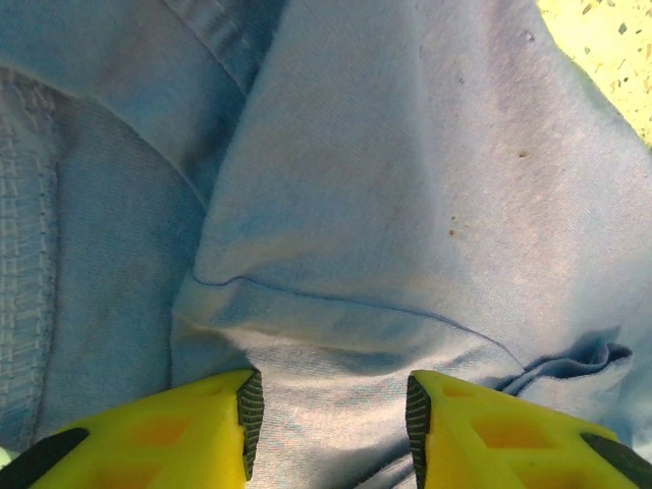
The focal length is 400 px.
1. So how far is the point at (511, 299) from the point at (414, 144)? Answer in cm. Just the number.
6.2
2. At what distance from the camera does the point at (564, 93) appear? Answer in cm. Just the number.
10.1
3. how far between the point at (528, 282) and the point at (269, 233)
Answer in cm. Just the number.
8.5
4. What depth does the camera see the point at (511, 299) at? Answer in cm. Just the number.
11.9
